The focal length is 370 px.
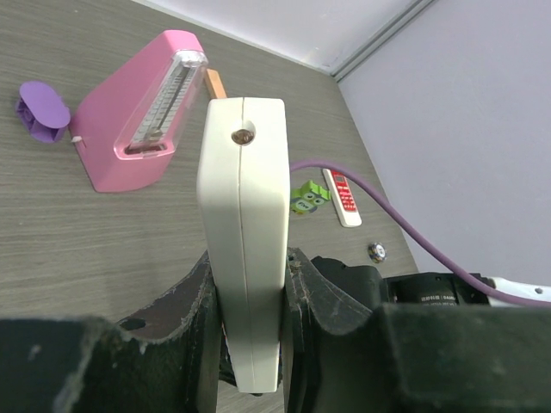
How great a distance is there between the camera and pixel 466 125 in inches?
32.76

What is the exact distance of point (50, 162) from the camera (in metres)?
0.414

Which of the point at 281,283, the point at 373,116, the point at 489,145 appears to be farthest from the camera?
the point at 373,116

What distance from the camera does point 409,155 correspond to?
0.921 m

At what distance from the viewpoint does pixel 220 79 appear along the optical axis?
66.6 centimetres

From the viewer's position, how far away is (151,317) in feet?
0.251

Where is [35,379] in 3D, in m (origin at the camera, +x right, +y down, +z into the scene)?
(-0.020, 0.014, 0.030)

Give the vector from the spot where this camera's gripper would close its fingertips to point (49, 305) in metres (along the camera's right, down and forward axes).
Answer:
(-0.213, 0.078, 0.205)

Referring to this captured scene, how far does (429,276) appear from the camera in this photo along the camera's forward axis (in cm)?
31.9

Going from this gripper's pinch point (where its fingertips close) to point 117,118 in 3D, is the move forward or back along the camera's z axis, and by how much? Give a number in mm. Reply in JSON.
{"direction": "forward", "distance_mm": 240}

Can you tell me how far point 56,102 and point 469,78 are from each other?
812 millimetres

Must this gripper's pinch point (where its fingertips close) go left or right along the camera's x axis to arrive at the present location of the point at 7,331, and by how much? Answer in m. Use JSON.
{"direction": "left", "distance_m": 0.016}

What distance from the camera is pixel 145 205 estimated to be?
47.1 centimetres

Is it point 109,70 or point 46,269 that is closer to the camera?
point 46,269

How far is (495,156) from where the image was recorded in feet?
2.592

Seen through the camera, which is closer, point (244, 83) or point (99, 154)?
point (99, 154)

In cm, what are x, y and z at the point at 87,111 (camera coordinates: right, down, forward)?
(-21.7, -11.0, 42.0)

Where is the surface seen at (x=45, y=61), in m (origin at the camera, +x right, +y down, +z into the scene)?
(-0.296, -0.187, 0.465)

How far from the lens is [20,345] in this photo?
0.103 ft

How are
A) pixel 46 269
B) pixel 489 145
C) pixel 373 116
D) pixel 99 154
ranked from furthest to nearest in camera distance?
pixel 373 116, pixel 489 145, pixel 99 154, pixel 46 269

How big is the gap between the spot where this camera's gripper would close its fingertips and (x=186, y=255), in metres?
0.350

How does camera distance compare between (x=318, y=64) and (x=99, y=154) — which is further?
(x=318, y=64)

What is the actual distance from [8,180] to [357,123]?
83.9cm

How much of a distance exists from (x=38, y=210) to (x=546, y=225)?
84.9cm

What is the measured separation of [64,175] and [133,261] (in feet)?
0.417

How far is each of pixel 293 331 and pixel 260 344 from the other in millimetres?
45

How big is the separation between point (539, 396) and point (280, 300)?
8.1 centimetres
